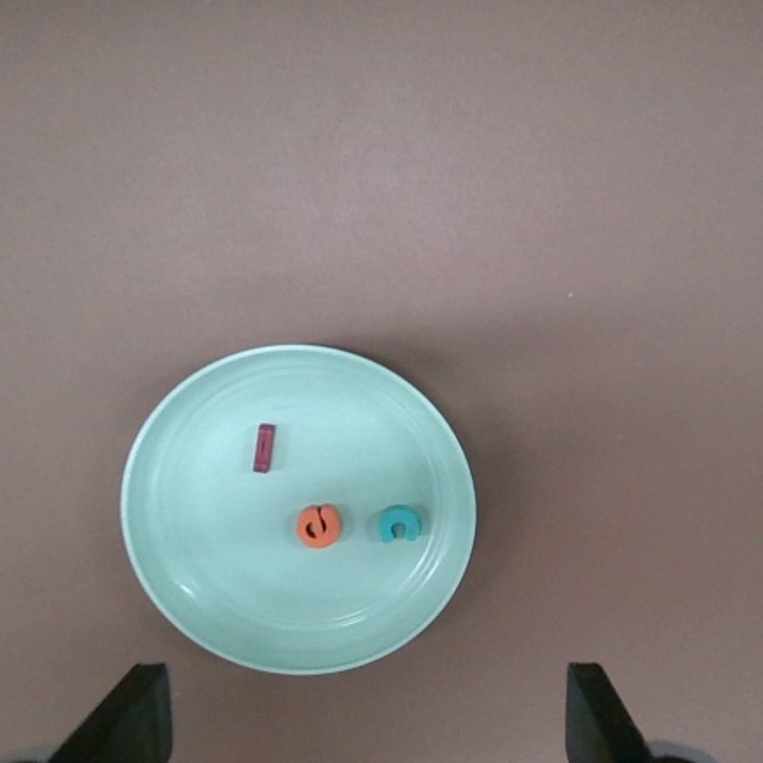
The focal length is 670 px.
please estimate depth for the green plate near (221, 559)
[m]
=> 0.398 m.
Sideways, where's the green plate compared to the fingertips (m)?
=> 0.104 m left.
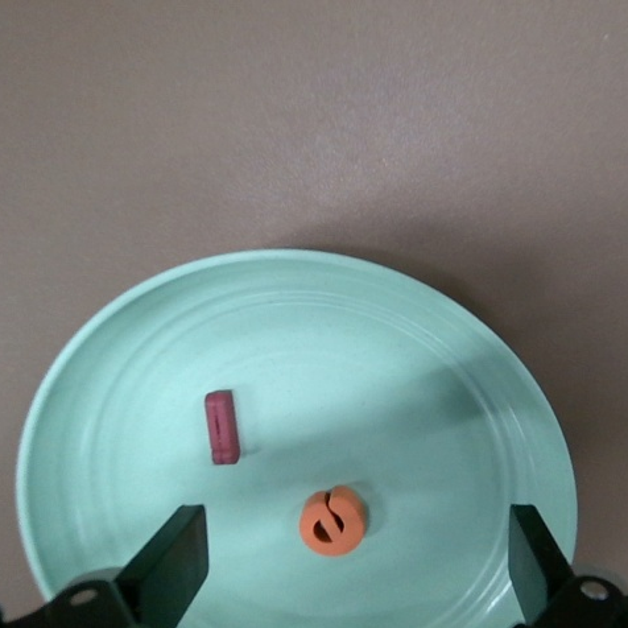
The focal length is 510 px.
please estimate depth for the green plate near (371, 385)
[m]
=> 0.190 m.
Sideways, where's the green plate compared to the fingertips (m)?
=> 0.003 m right.
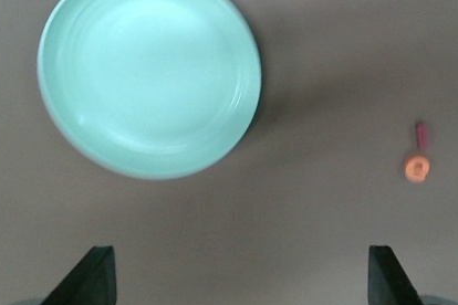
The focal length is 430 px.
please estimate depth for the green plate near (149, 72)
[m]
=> 0.402 m.
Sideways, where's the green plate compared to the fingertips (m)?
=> 0.103 m left.
